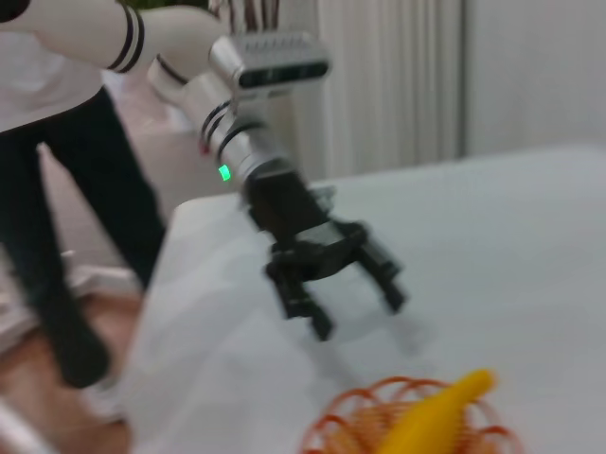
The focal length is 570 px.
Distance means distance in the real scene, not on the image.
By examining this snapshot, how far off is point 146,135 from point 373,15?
7.784ft

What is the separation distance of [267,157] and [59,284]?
109.0 cm

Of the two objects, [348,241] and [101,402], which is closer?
[348,241]

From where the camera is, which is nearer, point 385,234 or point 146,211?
point 385,234

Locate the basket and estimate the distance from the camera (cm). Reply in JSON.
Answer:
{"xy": [350, 422], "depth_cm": 35.4}

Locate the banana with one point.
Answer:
(431, 412)

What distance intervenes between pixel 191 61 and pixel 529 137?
1218 mm

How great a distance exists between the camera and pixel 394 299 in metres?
0.443

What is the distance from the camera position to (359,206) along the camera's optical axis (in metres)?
0.720

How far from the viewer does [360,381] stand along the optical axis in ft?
1.433

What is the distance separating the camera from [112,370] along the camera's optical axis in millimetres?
1577

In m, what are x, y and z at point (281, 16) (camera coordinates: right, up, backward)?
(-0.122, 0.962, -2.616)

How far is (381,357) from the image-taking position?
1.505 feet

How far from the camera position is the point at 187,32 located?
565 millimetres

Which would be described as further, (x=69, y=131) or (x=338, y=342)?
(x=69, y=131)

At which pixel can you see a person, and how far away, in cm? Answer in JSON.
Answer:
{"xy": [57, 142], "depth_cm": 126.3}

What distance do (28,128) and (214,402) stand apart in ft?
3.324

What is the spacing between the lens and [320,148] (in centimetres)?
213.5

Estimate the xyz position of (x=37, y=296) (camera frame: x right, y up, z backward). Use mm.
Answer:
(-648, -163, -1384)

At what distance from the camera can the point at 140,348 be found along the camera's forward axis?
510 mm
